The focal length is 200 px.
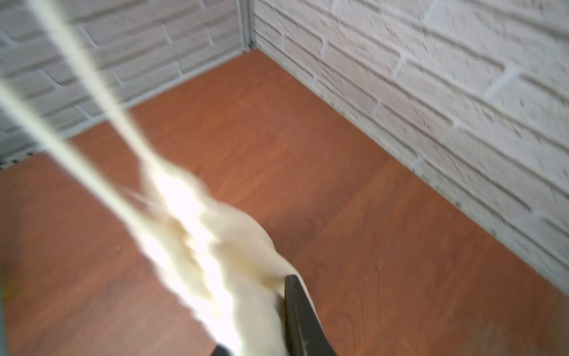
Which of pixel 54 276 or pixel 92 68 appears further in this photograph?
pixel 92 68

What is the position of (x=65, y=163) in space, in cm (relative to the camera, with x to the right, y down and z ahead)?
(-45.7, -2.2, 43.5)

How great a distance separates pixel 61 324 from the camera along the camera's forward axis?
300 millimetres

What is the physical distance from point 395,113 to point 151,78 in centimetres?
63.1

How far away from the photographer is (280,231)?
1.213 ft

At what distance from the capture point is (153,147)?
1.504 ft

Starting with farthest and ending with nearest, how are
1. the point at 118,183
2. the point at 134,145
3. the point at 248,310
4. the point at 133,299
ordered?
the point at 134,145, the point at 118,183, the point at 133,299, the point at 248,310

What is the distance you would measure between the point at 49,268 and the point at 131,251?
0.429 feet

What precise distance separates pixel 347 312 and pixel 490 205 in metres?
0.33

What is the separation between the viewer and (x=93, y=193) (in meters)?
0.40

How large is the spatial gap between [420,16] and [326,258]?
15.51 inches

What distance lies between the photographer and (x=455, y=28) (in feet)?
0.95

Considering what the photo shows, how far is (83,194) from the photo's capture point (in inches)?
15.81

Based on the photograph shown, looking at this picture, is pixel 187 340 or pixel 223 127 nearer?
pixel 187 340

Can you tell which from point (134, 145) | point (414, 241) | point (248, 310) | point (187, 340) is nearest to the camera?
point (248, 310)

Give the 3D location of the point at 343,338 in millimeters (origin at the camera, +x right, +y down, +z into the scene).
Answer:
(103, 226, 295)

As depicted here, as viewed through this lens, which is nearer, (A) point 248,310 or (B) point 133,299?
(A) point 248,310

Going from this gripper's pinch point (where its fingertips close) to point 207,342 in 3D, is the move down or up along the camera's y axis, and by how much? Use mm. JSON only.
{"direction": "down", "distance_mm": 178}

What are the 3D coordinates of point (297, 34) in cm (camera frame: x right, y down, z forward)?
(6.1, -34.0, 52.1)

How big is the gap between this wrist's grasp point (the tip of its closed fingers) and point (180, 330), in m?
0.30

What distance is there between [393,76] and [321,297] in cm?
40.1

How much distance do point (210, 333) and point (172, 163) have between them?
309 mm

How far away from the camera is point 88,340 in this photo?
0.29 metres

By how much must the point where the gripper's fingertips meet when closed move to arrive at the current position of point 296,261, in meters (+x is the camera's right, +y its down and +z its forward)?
(0.037, 0.089, 0.251)

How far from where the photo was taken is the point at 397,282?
0.33 meters

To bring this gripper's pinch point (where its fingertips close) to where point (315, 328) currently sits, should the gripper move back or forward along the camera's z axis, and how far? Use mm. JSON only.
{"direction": "back", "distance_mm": 31}

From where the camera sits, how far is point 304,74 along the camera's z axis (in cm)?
57.1
